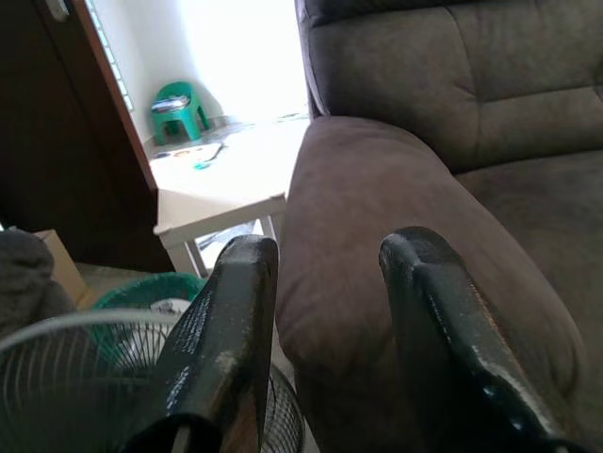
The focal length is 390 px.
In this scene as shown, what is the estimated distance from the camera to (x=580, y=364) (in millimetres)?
319

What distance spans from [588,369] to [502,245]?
0.14 meters

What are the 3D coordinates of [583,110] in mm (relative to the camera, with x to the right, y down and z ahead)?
(551, -225, 761)

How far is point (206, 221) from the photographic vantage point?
94.9cm

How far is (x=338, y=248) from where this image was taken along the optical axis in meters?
0.34

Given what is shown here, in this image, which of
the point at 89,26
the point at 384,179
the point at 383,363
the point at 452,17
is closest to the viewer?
the point at 383,363

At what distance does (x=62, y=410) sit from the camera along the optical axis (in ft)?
1.13

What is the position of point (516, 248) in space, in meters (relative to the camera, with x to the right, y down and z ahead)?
(0.214, 0.025, 0.389)

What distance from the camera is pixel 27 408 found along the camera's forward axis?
332mm

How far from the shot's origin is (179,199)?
3.511 ft

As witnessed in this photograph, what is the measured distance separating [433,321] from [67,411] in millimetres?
400

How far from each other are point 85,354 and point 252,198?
69.0 cm

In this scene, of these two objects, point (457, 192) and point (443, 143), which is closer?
point (457, 192)

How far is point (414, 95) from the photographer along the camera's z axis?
737 mm

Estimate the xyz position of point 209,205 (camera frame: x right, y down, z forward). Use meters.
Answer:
(-0.257, -0.050, 1.007)

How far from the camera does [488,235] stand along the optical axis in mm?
375

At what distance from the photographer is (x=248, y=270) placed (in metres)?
0.08

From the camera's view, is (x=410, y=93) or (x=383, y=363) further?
(x=410, y=93)

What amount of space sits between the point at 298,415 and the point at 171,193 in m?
0.86

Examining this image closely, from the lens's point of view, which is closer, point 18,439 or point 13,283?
point 18,439

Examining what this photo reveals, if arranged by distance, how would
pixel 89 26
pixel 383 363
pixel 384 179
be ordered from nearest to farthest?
pixel 383 363, pixel 384 179, pixel 89 26

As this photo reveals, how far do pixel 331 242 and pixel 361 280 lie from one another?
58mm

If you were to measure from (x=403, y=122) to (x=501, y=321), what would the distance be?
740 mm
